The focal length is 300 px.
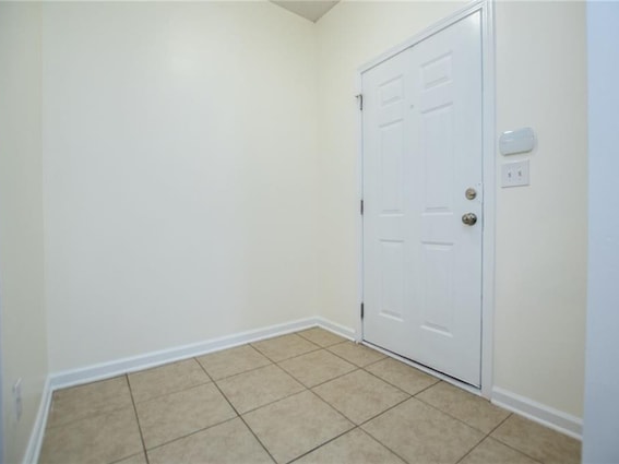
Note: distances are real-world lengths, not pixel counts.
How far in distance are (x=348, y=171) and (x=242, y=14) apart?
4.99 ft

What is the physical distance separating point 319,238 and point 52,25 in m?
2.28

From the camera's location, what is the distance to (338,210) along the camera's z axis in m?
2.59

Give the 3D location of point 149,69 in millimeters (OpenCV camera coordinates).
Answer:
(-1086, -1107, 2064)

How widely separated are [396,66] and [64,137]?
216cm

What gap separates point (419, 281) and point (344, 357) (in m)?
0.78

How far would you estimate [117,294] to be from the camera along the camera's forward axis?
2.00m

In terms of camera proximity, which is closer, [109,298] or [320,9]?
[109,298]

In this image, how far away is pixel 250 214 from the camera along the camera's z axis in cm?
249

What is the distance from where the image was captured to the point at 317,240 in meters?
2.83

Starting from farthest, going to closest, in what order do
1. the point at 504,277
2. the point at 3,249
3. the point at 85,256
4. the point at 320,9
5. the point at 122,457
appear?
1. the point at 320,9
2. the point at 85,256
3. the point at 504,277
4. the point at 122,457
5. the point at 3,249

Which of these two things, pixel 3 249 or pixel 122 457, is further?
pixel 122 457

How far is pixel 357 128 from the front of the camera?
236 centimetres

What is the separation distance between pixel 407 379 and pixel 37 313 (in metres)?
2.06

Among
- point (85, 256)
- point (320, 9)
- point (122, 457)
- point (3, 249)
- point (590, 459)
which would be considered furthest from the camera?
point (320, 9)

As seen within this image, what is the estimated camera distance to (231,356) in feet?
7.26

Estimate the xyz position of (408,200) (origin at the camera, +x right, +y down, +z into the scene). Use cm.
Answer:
(69, -22, 200)

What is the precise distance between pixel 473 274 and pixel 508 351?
41 centimetres

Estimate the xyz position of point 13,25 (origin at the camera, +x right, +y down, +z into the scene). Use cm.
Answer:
(-114, -80, 120)

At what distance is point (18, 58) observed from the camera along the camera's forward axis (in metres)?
1.26

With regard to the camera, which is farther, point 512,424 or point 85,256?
point 85,256

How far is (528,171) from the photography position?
1.40m

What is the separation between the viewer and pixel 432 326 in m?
1.85
